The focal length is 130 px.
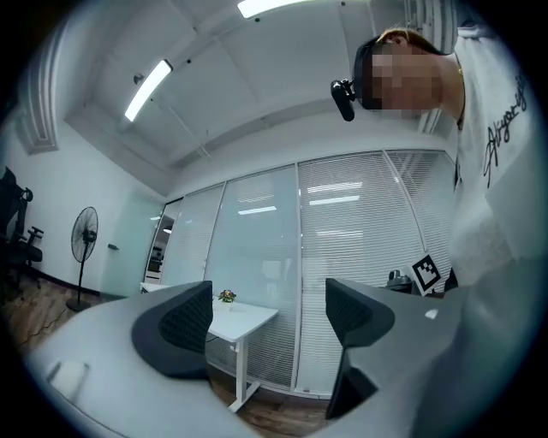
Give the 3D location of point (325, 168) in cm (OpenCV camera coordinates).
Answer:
(58.8, -57.5, 137.0)

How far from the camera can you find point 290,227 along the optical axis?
3.987 feet

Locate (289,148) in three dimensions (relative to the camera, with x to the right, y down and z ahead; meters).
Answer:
(0.218, -0.993, 1.699)

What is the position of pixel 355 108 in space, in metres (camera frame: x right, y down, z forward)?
(1.439, -1.954, 1.645)

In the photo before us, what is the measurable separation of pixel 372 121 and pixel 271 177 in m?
1.832

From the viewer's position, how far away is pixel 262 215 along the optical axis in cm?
139.7

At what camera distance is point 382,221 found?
92.9 centimetres

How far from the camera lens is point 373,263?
2.740 feet

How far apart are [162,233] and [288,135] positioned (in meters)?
3.468

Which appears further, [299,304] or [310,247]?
[310,247]

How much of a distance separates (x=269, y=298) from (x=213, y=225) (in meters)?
1.121

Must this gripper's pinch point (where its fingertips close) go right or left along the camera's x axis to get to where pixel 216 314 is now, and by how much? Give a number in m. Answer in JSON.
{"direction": "left", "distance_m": 0.380}

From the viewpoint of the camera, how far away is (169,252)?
1764mm

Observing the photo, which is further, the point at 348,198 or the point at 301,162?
the point at 301,162

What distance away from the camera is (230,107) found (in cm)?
171.9

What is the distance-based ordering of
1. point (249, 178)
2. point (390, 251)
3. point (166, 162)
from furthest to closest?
1. point (166, 162)
2. point (249, 178)
3. point (390, 251)

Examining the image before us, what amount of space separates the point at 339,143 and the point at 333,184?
2.255 feet

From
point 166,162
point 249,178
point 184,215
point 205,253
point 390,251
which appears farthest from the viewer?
point 166,162

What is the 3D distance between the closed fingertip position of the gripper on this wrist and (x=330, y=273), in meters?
1.007

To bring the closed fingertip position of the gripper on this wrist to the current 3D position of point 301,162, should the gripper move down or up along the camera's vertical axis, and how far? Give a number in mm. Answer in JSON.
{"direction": "up", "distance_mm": 753}

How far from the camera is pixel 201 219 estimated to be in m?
1.766

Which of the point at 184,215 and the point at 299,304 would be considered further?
the point at 184,215

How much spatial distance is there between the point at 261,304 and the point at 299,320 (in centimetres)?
35.1

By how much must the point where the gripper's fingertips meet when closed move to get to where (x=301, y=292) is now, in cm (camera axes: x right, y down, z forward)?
(21.0, 54.7, 82.7)

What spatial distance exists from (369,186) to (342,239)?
63.0 centimetres

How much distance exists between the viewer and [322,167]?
1.391m

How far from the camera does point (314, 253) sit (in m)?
1.043
